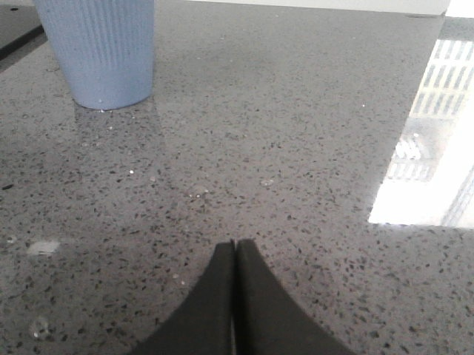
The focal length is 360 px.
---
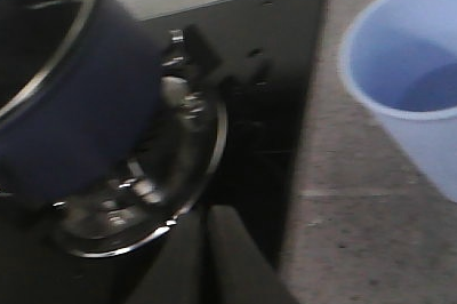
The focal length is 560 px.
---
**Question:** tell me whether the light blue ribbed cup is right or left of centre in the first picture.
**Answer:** left

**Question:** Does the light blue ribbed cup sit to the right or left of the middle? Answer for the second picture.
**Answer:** right

